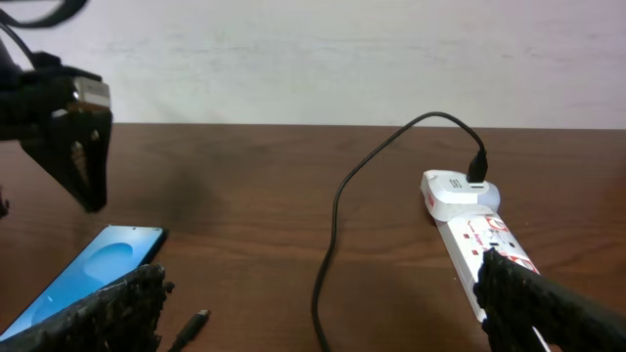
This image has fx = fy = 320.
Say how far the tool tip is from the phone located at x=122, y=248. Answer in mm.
305 millimeters.
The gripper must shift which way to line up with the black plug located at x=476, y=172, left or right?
Right.
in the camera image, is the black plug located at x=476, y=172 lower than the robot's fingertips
No.
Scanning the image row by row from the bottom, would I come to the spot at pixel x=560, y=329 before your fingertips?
Yes.
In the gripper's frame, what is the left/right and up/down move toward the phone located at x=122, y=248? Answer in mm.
Left: 195 millimeters; down: 134 millimeters.
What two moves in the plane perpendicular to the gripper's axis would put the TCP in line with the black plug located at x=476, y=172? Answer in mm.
Right: 166 millimeters; down: 59 millimeters.
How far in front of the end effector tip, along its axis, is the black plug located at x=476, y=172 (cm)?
22.0 centimeters.
